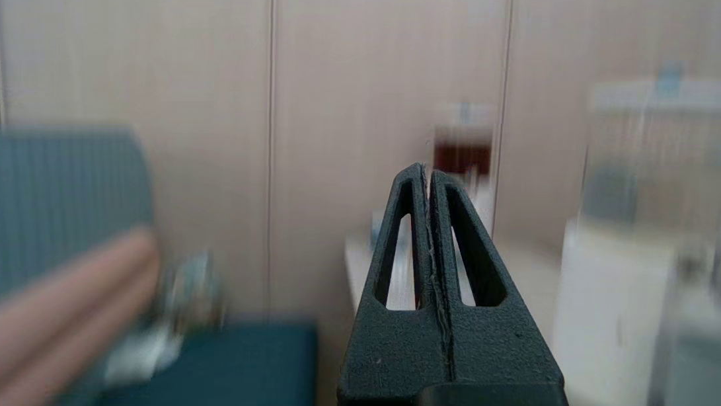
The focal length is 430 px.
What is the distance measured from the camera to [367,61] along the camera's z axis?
1.482 metres

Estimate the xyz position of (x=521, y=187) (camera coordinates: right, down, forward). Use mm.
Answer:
(599, -59, 1575)

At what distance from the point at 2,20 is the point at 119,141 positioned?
1.599 feet

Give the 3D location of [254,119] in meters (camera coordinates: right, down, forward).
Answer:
(-0.349, -0.280, 1.462)

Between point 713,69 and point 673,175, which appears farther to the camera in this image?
point 713,69

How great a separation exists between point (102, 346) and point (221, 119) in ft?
2.461

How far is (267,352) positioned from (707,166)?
49.69 inches

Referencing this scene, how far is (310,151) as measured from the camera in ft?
4.984

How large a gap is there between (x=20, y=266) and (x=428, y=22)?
1.314m

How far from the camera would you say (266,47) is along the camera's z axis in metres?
1.418

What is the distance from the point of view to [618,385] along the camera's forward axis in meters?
0.550

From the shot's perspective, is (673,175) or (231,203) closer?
(673,175)

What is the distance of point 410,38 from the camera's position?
148.6 cm

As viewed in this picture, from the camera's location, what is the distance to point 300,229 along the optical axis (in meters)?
1.574

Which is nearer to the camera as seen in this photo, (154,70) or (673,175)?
(673,175)

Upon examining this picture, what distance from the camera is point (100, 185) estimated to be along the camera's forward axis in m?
1.118

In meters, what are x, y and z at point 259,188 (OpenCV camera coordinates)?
(-0.345, -0.050, 1.515)

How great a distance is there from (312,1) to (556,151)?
3.322 ft

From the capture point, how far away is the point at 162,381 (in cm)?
122.8

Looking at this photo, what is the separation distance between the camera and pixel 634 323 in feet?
1.741

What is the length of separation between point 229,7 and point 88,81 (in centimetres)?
47.7
